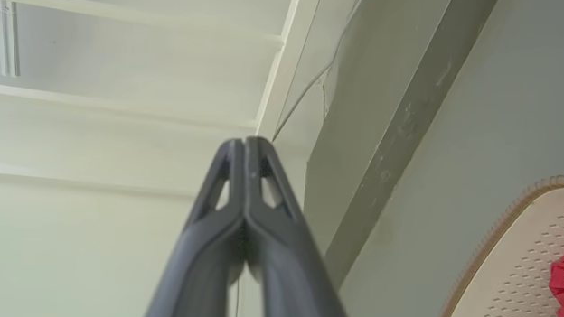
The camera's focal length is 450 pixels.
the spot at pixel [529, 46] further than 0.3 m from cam yep
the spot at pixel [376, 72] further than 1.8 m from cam nope
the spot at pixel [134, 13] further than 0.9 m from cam nope
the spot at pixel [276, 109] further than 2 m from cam nope
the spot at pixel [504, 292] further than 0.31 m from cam yep
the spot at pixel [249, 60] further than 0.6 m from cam yep
